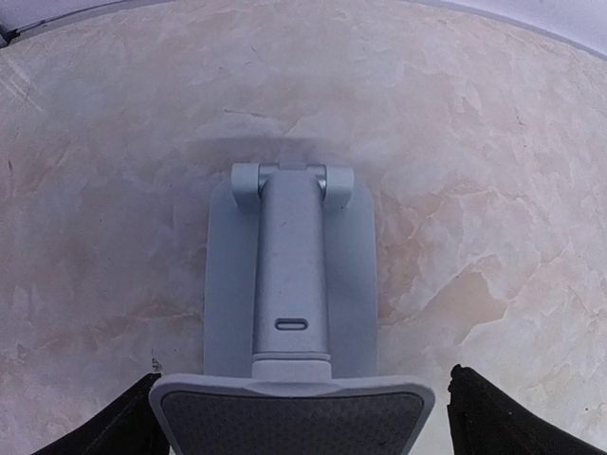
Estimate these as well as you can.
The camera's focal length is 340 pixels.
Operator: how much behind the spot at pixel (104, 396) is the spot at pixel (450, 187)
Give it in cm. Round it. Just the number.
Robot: 3
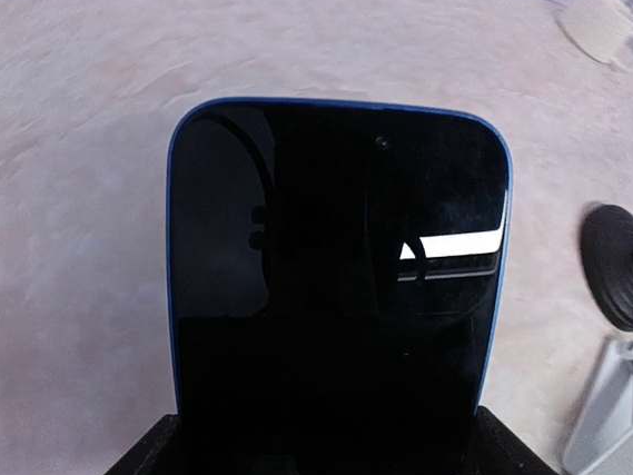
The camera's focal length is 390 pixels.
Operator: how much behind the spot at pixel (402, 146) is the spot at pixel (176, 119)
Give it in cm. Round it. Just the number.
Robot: 15
